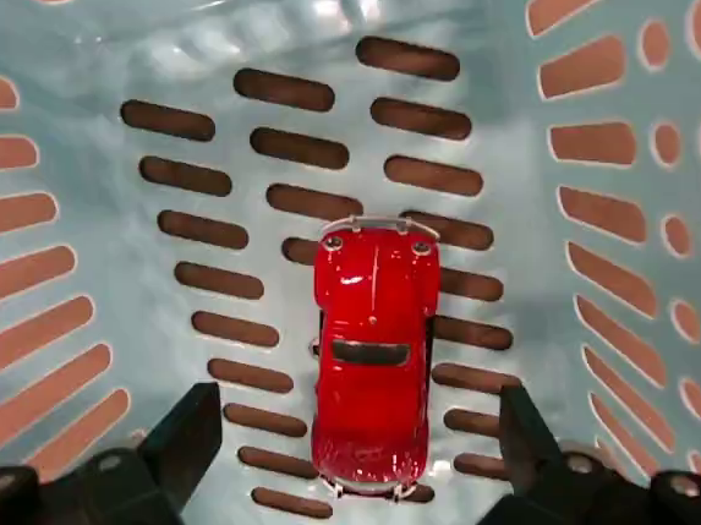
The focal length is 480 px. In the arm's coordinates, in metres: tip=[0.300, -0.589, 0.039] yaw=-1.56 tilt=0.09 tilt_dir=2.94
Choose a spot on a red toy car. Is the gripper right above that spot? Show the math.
Red toy car: pixel (376, 355)
Where the gripper would land: (363, 391)
Error right in the picture: about 0.004 m
Error up in the picture: about 0.014 m
Picture right, in the arm's axes = (cos(yaw), sin(yaw)) = (cos(-1.56), sin(-1.56)) = (0.011, -1.000)
Picture up, in the arm's axes = (-sin(yaw), cos(yaw)) = (1.000, 0.011)
Move = error right * picture right + error up * picture up = 0.004 * (0.011, -1.000) + 0.014 * (1.000, 0.011) = (0.014, -0.004) m
New position = tip + move = (0.300, -0.589) + (0.014, -0.004) = (0.314, -0.593) m
Length of the move = sqrt(0.014^2 + (-0.004)^2) = 0.015 m
Lined up (within 0.02 m)? 0.015 < 0.02, so yes
